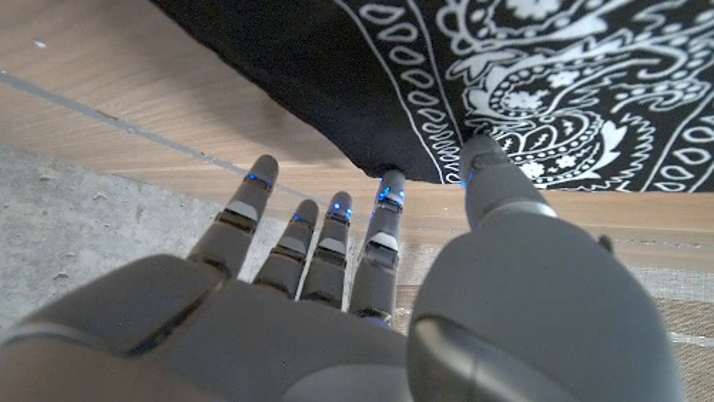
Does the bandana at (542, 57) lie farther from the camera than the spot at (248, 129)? no
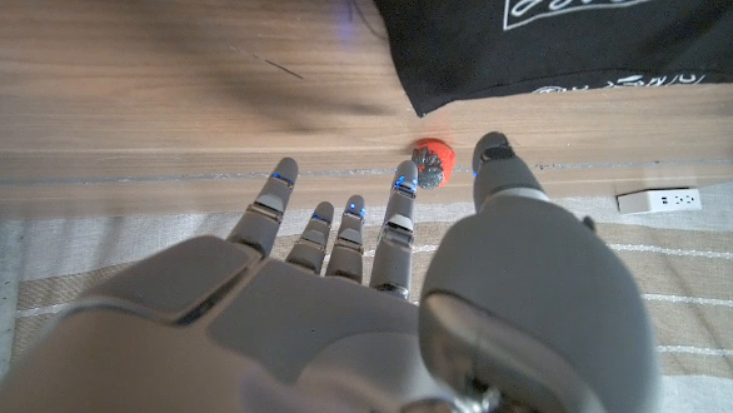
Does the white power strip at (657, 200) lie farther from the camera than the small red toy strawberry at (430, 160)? yes
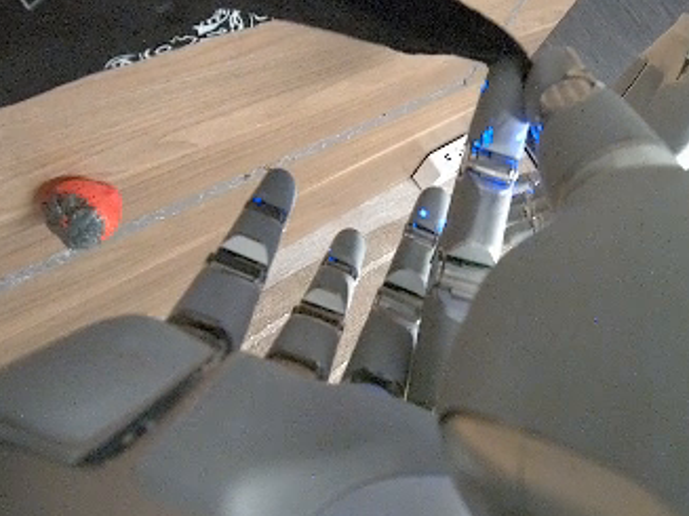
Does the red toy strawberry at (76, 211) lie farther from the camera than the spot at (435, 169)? no
